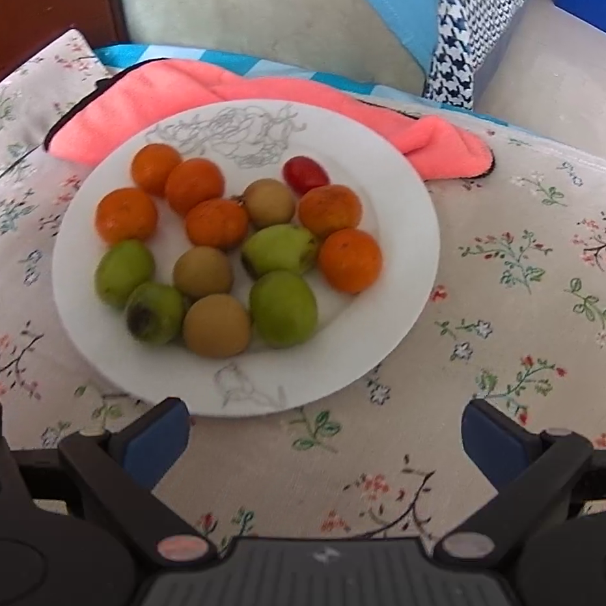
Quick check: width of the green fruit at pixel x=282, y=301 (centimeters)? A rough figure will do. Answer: 3 cm
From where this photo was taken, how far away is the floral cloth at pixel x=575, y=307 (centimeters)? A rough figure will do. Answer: 25 cm
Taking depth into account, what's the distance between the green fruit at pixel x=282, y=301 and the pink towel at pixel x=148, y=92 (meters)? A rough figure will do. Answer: 0.20 m
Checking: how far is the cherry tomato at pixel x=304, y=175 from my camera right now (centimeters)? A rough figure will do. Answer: 26 cm
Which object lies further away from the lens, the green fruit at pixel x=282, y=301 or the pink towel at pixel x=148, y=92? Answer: the pink towel
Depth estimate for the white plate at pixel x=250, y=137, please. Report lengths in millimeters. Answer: 289 mm
